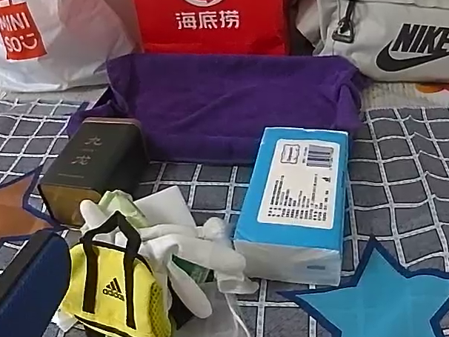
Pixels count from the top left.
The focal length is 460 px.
Input: Would getting the purple cloth @ <195, 107> to the blue star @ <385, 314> involve moving it closer to the camera or farther from the camera?
Output: closer
Input: Pretend the robot grabs the blue star and brings it to the purple cloth @ <195, 107>. Does the gripper carry it left or right in the frame?
Output: left
Input: Is the blue tissue pack too wide to fit between gripper fingers opened all the way to 0.05 meters? Write 1 for yes and 0 for no.
Output: 1
